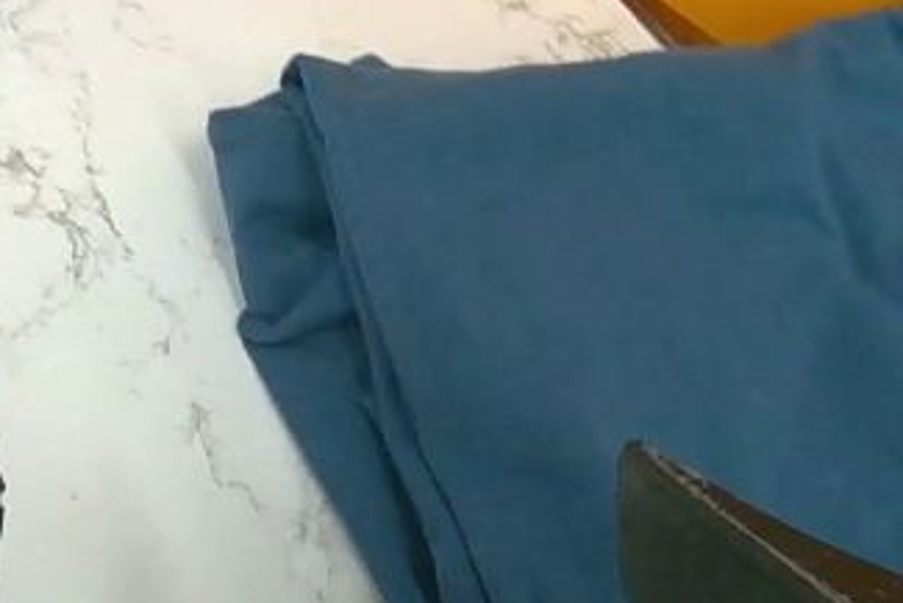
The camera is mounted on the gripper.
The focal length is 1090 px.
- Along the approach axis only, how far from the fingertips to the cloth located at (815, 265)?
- approx. 0.110 m
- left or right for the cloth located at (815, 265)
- right
